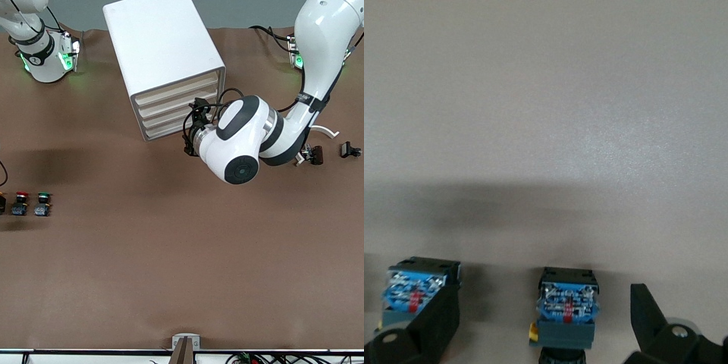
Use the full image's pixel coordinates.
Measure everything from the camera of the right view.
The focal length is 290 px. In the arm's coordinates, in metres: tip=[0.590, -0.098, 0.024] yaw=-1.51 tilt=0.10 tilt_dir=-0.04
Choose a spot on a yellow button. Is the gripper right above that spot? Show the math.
Yellow button: pixel (533, 332)
Spot straight below the gripper: (544, 286)
Offset right in the image ≈ -0.008 m
Offset up in the image ≈ -0.030 m
Image right, in the arm's axes = (cos(yaw), sin(yaw)) = (cos(-1.51), sin(-1.51)) = (0.061, -0.998)
Image up, in the arm's axes = (-sin(yaw), cos(yaw)) = (0.998, 0.061)
Move = offset right * image right + offset up * image up = -0.008 * (0.061, -0.998) + (-0.030) * (0.998, 0.061) = (-0.030, 0.006) m
New position = tip + move = (0.590, -0.098) + (-0.030, 0.006) = (0.560, -0.092) m
Distance to move = sqrt((-0.030)^2 + 0.006^2) = 0.031 m
Lined up (within 0.02 m)? 0.031 >= 0.02, so no
